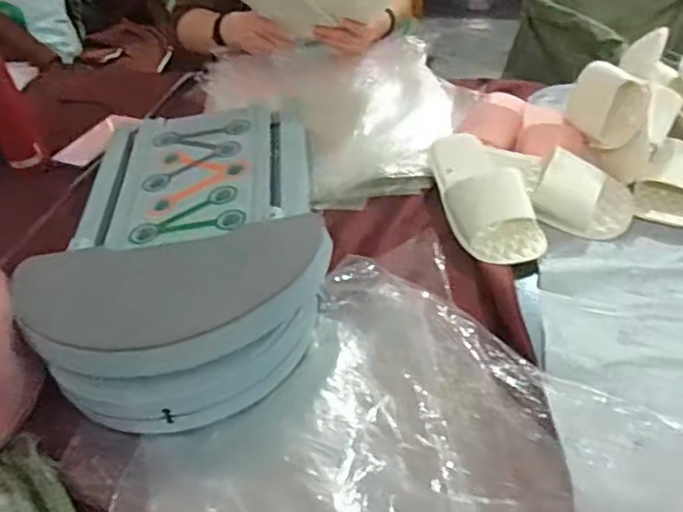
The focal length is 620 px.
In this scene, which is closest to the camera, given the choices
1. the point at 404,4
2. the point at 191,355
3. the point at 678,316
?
the point at 191,355

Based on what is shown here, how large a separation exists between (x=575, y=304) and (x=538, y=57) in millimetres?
921

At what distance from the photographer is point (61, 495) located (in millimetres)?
553

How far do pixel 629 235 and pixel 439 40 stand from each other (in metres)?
1.750

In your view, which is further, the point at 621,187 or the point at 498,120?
the point at 498,120

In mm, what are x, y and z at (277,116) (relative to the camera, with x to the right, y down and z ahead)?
(-93, -201, 893)

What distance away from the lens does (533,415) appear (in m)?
0.556

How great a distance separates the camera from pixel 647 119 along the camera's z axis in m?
0.745

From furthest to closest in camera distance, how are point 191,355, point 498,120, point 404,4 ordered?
1. point 404,4
2. point 498,120
3. point 191,355

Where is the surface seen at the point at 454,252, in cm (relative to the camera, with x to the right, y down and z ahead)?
(13.5, -0.4, 73.5)

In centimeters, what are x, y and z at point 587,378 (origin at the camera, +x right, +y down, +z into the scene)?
(24.4, 12.2, 60.7)

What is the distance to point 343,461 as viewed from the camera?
0.538m

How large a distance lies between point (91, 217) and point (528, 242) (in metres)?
0.544

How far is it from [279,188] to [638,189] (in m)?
0.447

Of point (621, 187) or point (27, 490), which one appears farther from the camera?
point (621, 187)

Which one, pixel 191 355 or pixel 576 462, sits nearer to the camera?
pixel 576 462

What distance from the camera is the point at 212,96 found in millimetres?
1026

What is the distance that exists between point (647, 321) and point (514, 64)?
3.264ft

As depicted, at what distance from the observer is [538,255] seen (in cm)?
72.9

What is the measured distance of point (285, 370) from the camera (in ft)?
2.060

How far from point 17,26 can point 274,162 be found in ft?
4.021

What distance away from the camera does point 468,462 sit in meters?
0.540

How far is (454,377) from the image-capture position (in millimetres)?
594
